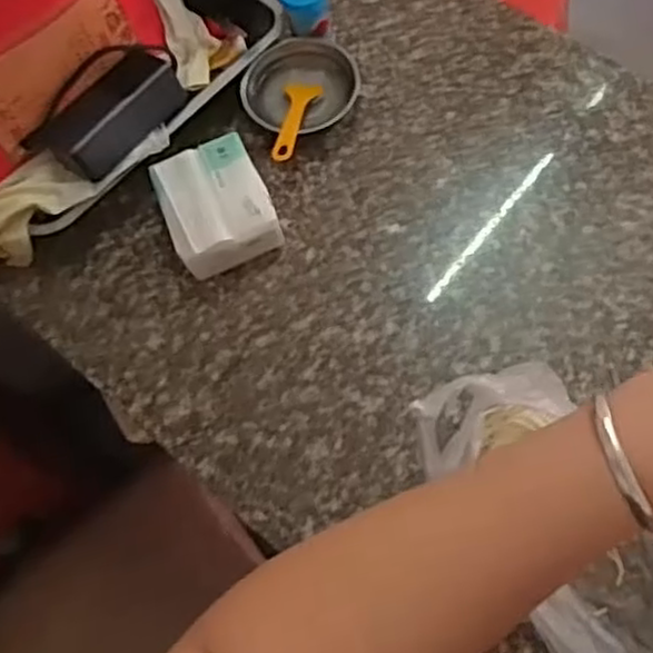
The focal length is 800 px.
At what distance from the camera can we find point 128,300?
0.796m

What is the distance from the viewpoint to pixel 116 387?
30.37 inches

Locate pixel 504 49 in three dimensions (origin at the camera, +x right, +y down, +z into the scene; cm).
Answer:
(19.9, -30.9, 83.2)

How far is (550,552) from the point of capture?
11.60 inches

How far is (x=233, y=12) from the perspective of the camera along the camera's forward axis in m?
0.854

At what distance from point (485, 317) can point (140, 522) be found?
26.43 inches

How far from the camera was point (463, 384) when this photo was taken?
1.734 ft

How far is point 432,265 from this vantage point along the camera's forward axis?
29.63 inches

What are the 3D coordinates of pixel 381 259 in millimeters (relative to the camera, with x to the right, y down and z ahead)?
(56, -68, 769)

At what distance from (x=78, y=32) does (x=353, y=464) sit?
0.450 metres

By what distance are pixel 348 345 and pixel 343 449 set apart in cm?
9.4

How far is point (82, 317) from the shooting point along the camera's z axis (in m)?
0.791

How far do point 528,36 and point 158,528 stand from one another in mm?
840

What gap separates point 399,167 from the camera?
0.806 metres

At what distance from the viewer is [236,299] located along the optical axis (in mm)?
779

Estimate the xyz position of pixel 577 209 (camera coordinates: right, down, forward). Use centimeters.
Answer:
(25.8, -12.0, 77.6)

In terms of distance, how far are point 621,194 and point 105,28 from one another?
1.717 ft

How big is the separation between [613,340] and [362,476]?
255 millimetres
